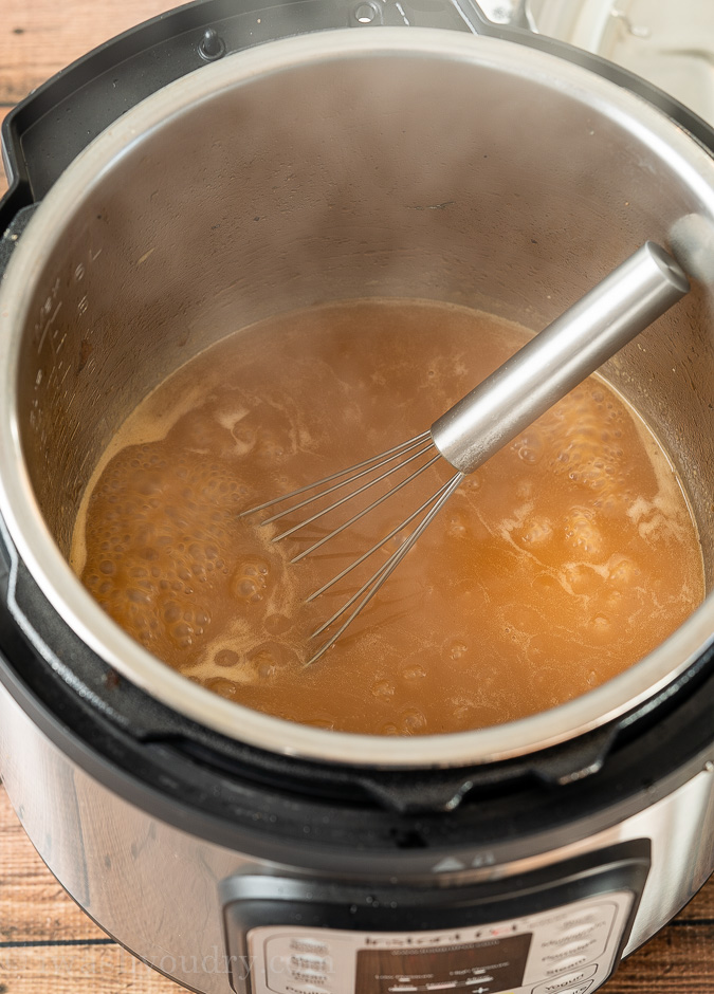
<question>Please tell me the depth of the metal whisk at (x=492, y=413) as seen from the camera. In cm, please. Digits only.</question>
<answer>46.3</answer>
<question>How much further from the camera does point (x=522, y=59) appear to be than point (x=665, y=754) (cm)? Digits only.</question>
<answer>8.3</answer>
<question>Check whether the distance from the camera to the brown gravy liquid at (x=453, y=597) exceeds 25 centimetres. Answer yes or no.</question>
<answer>Yes</answer>
